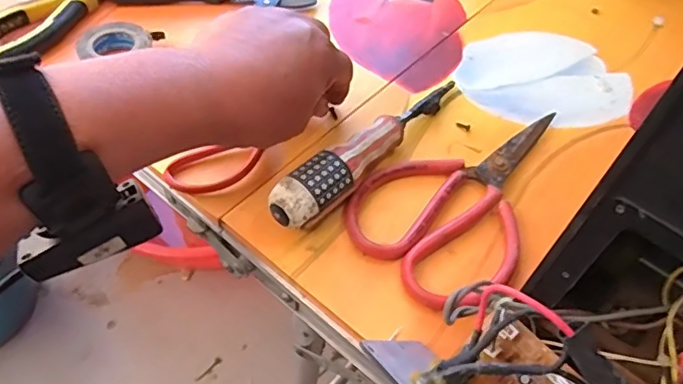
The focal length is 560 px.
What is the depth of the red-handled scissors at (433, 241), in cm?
37.9
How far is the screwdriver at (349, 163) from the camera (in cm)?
38.2
